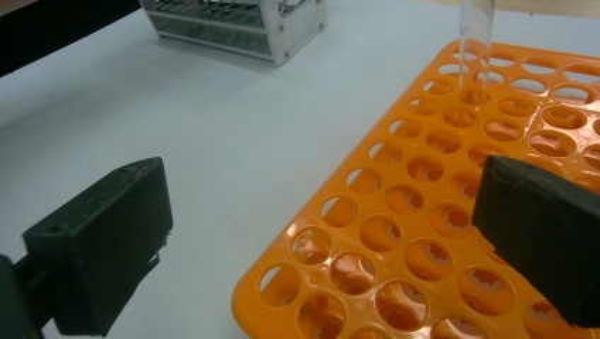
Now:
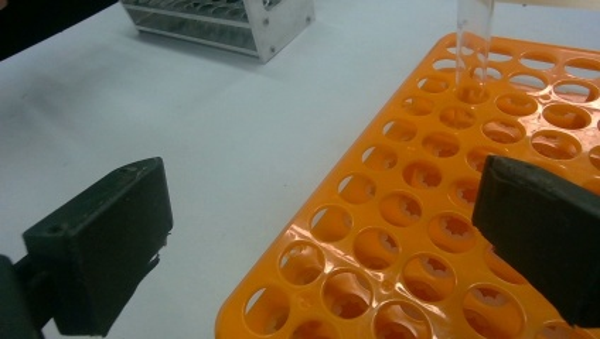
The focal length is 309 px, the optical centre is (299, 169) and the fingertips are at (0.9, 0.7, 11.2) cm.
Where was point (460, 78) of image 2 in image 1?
[464, 81]
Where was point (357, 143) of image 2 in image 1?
[365, 139]
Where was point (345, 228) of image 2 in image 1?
[353, 216]
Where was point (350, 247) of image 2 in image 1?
[356, 232]
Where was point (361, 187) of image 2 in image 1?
[369, 180]
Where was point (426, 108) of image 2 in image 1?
[431, 108]
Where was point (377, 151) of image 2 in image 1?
[384, 147]
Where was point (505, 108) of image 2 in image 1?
[506, 109]
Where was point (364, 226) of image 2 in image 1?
[370, 213]
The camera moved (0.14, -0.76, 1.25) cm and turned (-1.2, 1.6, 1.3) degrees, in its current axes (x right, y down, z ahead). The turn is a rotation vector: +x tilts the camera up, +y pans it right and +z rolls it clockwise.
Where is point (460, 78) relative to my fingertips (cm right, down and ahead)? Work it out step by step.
Same point in image 1: (464, 81)
Lens distortion: small
Without the rotation = (464, 81) rotated by (1.2, -1.6, -1.3) degrees = (452, 72)
Shift in x = 452 − 460 = -8 px, too small to triangulate
Depth by eye ≈ 17.0 cm
Right of the camera ≈ 9.0 cm
Down from the camera ≈ -5.1 cm
From the fingertips = (right, down, depth) − fingertips = (9.0, -5.1, 17.0) − (0.9, 0.7, 11.2) = (8.1, -5.8, 5.8) cm
Is that point where the fingertips would close? no
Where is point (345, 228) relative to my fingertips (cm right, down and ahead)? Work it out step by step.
Same point in image 1: (353, 216)
Lens distortion: small
Without the rotation = (353, 216) rotated by (1.2, -1.6, -1.3) degrees = (345, 208)
Shift in y = 208 − 228 = -20 px
Pixels from centre = 208 − 169 = 39 px
Depth = (focal length × move down − pixels from centre × move ahead) ÷ shift = (309 × (-0.76) − 39 × 1.25) ÷ (-20) = (-234.84 − 48.75) ÷ (-20) = -283.59 ÷ (-20) = 14.2 cm
Right of the camera = (x − centre x) × depth ÷ focal length = (345 − 299) × 14.2 ÷ 309 = 2.1 cm
Down from the camera = (y − centre y) × depth ÷ focal length = (228 − 169) × 14.2 ÷ 309 = 2.7 cm
From the fingertips = (right, down, depth) − fingertips = (2.1, 2.7, 14.2) − (0.9, 0.7, 11.2) = (1.2, 2.0, 3.0) cm
Is that point where the fingertips would close? no
